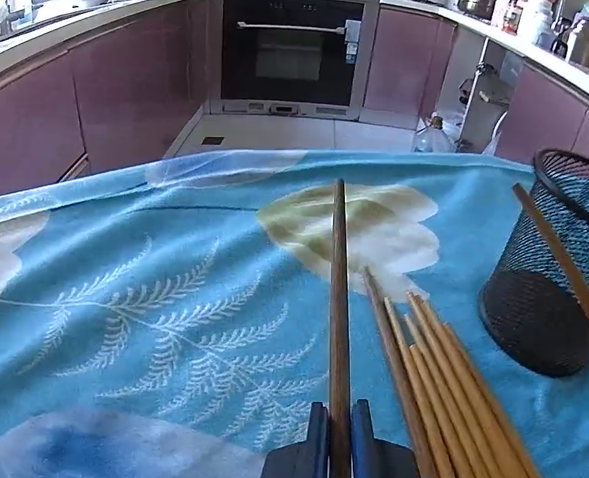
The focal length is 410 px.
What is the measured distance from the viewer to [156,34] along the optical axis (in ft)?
4.626

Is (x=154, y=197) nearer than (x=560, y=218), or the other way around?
(x=560, y=218)

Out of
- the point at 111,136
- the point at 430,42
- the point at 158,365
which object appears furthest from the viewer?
the point at 430,42

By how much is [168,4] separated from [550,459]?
1826 millimetres

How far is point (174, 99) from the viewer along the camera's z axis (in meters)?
1.782

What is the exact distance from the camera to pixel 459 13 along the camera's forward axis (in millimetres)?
1649

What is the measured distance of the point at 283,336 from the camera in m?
0.189

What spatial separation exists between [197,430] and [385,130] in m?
2.343

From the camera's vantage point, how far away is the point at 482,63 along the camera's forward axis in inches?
57.03

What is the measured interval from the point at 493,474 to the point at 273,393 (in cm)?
10.1

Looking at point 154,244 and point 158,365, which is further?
point 154,244

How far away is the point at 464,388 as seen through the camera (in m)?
0.167

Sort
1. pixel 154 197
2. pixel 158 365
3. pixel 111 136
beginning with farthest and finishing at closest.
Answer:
1. pixel 111 136
2. pixel 154 197
3. pixel 158 365

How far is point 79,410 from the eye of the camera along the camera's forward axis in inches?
5.86

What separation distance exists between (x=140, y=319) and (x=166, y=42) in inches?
65.99

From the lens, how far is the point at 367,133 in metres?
2.237

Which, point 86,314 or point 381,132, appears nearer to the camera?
point 86,314

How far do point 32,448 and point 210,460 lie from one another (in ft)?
0.268

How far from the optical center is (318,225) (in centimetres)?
26.0

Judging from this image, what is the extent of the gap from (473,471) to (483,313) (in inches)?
3.83

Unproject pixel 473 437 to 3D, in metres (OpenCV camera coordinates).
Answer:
(0.076, 0.083, 0.147)

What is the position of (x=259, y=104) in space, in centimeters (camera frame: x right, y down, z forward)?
(-21.8, -80.0, 232.6)

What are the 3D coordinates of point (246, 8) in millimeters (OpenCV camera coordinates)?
(-286, -1268, 1965)
